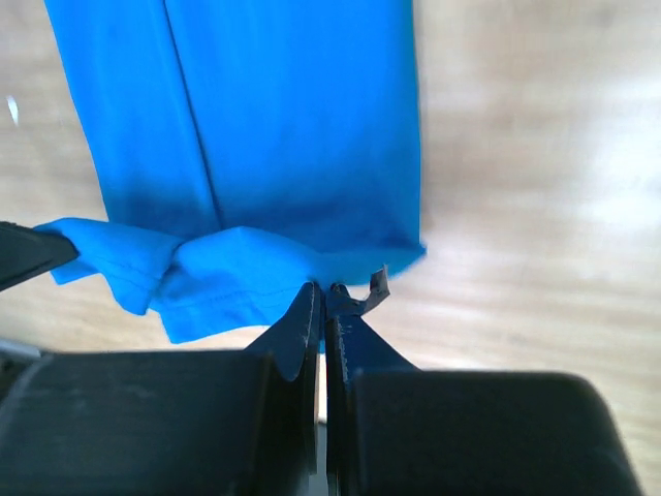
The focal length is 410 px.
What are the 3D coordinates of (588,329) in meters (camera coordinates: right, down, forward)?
(0.130, 0.041, 0.203)

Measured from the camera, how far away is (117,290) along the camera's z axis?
220 mm

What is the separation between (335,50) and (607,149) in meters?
0.131

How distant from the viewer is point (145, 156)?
259mm

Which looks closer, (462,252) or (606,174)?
(606,174)

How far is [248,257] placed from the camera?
0.175m

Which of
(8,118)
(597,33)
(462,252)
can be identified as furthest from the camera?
(8,118)

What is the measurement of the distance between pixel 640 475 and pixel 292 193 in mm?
246

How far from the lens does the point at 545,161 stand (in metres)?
0.184

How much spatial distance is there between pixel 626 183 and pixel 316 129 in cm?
14.5

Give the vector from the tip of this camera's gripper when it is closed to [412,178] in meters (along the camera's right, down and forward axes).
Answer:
(0.043, -0.052, 0.052)

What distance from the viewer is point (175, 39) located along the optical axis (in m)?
0.222

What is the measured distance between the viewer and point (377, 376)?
34mm

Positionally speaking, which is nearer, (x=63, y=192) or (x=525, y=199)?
(x=525, y=199)

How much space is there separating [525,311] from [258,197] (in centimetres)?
15.9

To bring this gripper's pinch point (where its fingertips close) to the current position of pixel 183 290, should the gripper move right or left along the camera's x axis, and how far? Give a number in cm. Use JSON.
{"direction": "left", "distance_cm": 7.7}

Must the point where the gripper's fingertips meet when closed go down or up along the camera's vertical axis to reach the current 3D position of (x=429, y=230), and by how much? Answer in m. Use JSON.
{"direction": "up", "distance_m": 0.027}

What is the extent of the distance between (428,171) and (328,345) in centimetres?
13.5

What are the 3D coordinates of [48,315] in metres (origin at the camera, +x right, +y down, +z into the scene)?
(-0.264, 0.063, 0.372)

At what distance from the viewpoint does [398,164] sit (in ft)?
0.656

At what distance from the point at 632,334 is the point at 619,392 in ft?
0.115

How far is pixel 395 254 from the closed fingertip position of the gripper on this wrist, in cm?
6.1

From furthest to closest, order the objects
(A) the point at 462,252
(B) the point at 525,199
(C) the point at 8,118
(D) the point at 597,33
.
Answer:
(C) the point at 8,118, (A) the point at 462,252, (B) the point at 525,199, (D) the point at 597,33

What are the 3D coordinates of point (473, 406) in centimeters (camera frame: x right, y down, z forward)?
(1.1, 1.3, 3.2)

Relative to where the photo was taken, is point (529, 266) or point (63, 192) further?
point (63, 192)

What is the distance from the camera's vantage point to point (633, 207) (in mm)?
177

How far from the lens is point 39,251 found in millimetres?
222
